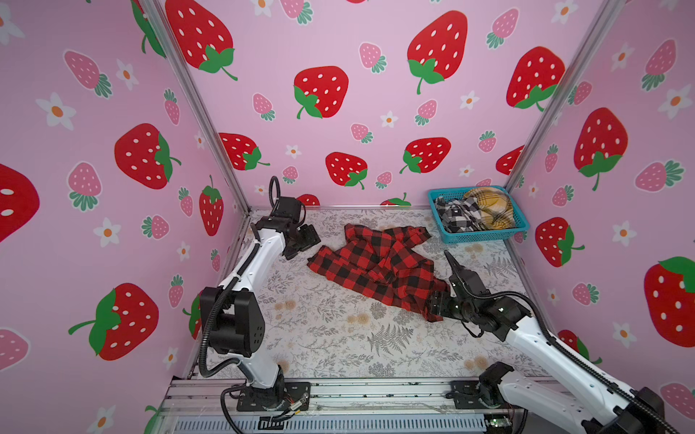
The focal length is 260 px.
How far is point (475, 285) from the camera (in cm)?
60.6
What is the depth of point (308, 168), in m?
1.110
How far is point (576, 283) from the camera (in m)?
0.818
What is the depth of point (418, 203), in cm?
126.9
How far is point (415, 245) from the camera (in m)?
1.093
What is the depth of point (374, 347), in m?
0.846
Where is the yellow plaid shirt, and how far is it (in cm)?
(497, 211), 109.1 cm
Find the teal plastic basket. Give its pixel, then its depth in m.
(467, 214), 1.083 m
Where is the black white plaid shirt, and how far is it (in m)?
(457, 216), 1.066 m
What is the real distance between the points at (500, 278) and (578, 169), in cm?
43.8
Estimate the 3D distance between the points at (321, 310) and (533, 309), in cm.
62.9
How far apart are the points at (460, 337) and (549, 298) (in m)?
0.371
